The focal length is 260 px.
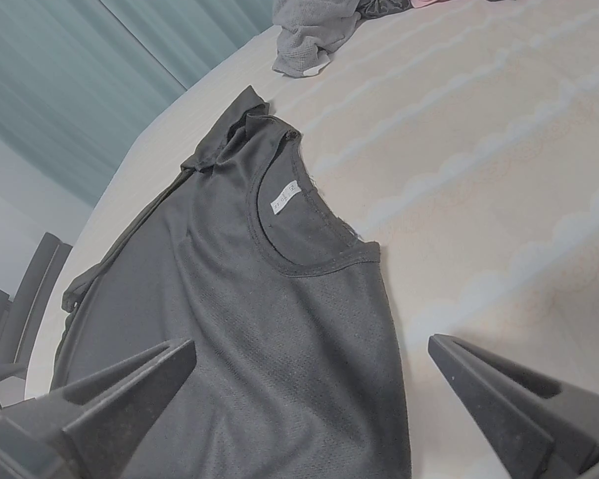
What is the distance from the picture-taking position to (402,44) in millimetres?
251

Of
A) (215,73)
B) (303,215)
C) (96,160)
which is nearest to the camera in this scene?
(303,215)

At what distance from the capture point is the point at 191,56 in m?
1.23

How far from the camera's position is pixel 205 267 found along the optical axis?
0.764ft

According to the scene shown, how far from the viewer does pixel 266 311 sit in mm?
171

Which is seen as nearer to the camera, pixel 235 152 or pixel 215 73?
pixel 235 152

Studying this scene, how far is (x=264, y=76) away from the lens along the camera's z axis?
0.46m

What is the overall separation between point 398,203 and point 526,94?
0.445 ft

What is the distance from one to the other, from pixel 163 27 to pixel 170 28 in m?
0.05

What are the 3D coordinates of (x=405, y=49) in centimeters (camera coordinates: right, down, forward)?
(12.7, -22.4, 24.1)

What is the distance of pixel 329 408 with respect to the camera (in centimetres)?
11.7

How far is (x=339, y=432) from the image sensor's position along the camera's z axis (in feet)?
0.35

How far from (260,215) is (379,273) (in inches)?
4.94

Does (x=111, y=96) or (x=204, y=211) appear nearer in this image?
(x=204, y=211)

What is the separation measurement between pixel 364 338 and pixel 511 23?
0.34 metres

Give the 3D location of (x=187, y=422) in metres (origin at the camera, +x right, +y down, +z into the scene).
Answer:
(-0.083, 0.138, 0.161)

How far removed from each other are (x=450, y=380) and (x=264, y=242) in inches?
6.30

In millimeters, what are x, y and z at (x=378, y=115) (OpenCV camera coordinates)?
(72, -112, 210)

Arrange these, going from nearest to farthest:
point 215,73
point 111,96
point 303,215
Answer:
point 303,215 → point 215,73 → point 111,96

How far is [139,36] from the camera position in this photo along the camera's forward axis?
3.526ft

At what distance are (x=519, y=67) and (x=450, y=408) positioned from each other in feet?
0.83

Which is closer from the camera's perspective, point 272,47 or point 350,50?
point 350,50

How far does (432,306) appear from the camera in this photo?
0.387ft
